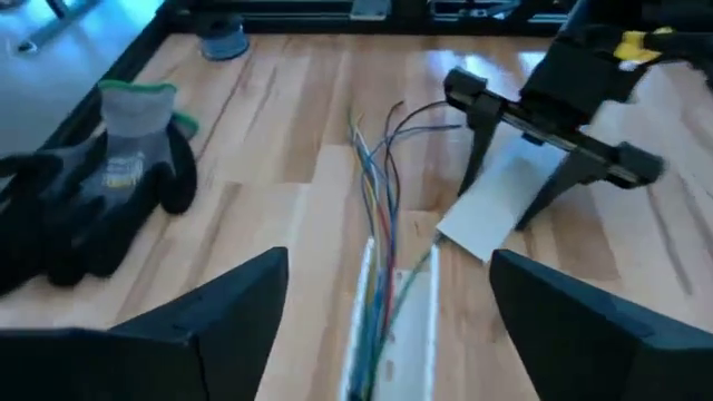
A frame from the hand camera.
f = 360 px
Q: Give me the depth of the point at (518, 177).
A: 33.7 centimetres
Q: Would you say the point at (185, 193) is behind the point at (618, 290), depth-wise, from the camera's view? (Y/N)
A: Y
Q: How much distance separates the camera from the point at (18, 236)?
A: 30.5 centimetres
